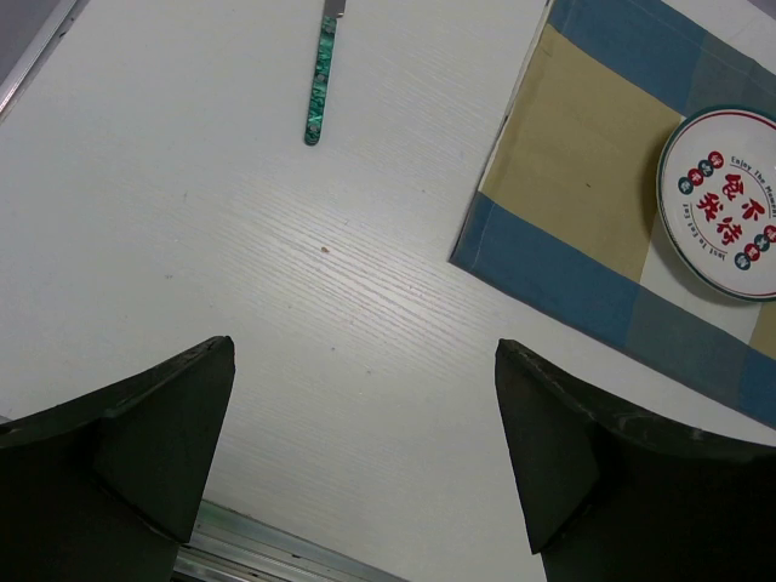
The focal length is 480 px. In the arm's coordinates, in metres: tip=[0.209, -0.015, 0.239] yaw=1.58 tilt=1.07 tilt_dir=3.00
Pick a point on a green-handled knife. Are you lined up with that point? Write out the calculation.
Green-handled knife: at (317, 121)
Going straight down, the gripper lands at: (292, 364)
Gap right in the image ≈ 0.011 m
Gap up in the image ≈ 0.197 m
Image right, in the arm's axes = (cos(yaw), sin(yaw)) = (cos(1.58), sin(1.58)) = (-0.009, 1.000)
Image up, in the arm's axes = (-sin(yaw), cos(yaw)) = (-1.000, -0.009)
Move = gap right · image right + gap up · image up = 0.011 · (-0.009, 1.000) + 0.197 · (-1.000, -0.009) = (-0.197, 0.009) m
Target = tip + move = (0.209, -0.015) + (-0.197, 0.009) = (0.012, -0.006) m
Length of the move = √((-0.197)² + 0.009²) = 0.197 m
Lined up (within 0.02 m)? 0.197 ≥ 0.02, so no
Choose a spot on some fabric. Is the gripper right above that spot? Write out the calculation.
Fabric: at (564, 233)
Going straight down, the gripper lands at: (292, 364)
Gap right in the image ≈ 0.241 m
Gap up in the image ≈ 0.122 m
Image right, in the arm's axes = (cos(yaw), sin(yaw)) = (cos(1.58), sin(1.58)) = (-0.009, 1.000)
Image up, in the arm's axes = (-sin(yaw), cos(yaw)) = (-1.000, -0.009)
Move = gap right · image right + gap up · image up = 0.241 · (-0.009, 1.000) + 0.122 · (-1.000, -0.009) = (-0.124, 0.240) m
Target = tip + move = (0.209, -0.015) + (-0.124, 0.240) = (0.085, 0.225) m
Length of the move = √((-0.124)² + 0.240²) = 0.270 m
Lined up (within 0.02 m)? 0.270 ≥ 0.02, so no
